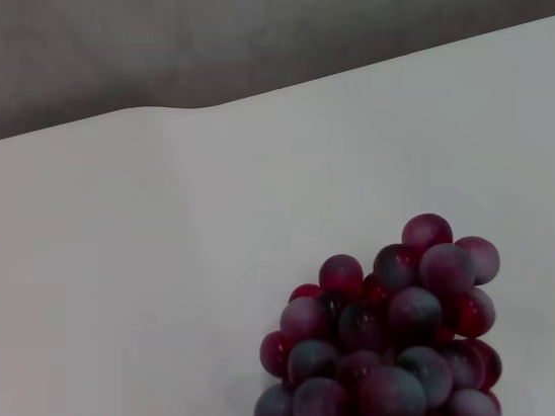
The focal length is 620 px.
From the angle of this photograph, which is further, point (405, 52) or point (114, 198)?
point (405, 52)

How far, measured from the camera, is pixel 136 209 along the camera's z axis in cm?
31.9

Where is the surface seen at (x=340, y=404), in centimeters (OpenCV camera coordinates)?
(1.8, 5.5, 17.4)

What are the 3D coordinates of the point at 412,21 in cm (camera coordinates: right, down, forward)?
(9.2, -12.7, 42.7)

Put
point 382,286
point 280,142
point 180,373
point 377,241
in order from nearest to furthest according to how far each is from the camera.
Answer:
point 382,286, point 180,373, point 377,241, point 280,142

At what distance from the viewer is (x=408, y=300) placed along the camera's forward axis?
0.193 metres

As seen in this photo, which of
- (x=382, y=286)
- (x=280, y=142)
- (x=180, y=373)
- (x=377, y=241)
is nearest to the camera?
(x=382, y=286)

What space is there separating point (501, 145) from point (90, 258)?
0.224 metres

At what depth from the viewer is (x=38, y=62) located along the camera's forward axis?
36.5cm

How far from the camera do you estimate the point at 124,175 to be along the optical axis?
1.115ft

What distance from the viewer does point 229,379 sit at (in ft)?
0.795

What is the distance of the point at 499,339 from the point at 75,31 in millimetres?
280

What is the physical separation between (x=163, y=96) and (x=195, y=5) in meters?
0.064

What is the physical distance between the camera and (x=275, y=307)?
0.876 feet

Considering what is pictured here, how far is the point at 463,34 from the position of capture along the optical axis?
0.450 m

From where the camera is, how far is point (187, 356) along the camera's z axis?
9.87 inches

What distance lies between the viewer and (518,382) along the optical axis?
0.236 m

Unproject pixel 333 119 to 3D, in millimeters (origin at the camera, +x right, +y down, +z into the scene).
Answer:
(33, -52, 367)

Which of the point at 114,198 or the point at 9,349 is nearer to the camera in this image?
the point at 9,349

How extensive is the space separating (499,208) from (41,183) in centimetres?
24.1

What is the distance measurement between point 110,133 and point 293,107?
112 millimetres

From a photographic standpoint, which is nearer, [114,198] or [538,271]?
[538,271]

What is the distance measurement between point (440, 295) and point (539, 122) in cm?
19.7
